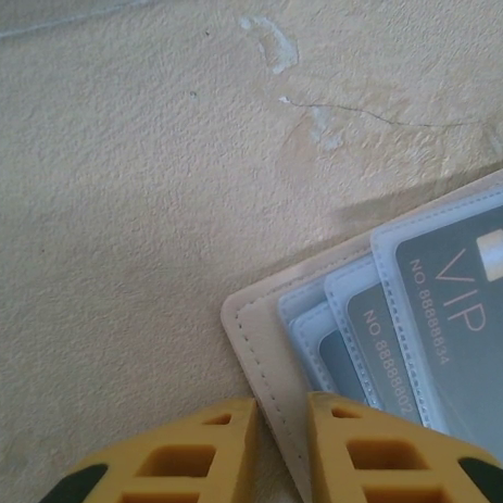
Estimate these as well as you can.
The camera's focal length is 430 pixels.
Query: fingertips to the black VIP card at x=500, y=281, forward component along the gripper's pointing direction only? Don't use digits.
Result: Two centimetres.
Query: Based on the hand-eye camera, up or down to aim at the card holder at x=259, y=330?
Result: Up.
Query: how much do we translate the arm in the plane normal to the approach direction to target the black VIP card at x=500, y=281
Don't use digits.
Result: Five centimetres right and two centimetres up.
